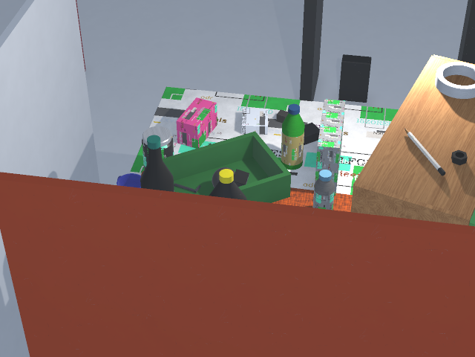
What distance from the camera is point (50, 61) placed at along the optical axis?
2.436 meters

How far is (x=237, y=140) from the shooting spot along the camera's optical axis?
93.62 inches

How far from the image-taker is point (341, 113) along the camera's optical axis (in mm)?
2327

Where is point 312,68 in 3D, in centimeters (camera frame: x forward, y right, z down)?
(368.9, 30.4, -44.9)

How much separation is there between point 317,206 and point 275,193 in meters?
0.116

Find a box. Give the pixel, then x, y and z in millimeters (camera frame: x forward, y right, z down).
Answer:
(197, 123), at (2434, -109, -149)

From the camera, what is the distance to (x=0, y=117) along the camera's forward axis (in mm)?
2151

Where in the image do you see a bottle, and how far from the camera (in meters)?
[292, 138], 2.334 meters

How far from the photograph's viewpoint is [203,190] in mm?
2331

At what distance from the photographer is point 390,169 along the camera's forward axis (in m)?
1.660

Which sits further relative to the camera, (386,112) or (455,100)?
(386,112)

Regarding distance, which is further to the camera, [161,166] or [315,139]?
[315,139]

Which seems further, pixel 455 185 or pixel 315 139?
pixel 315 139

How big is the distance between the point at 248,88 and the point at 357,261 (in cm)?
258.3

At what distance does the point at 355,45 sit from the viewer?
4.288 metres

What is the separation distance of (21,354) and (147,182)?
0.736 meters

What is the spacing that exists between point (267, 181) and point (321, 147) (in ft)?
0.516

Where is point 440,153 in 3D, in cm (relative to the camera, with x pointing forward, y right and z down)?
(169.7, 38.1, -4.7)

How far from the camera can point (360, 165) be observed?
7.919 ft
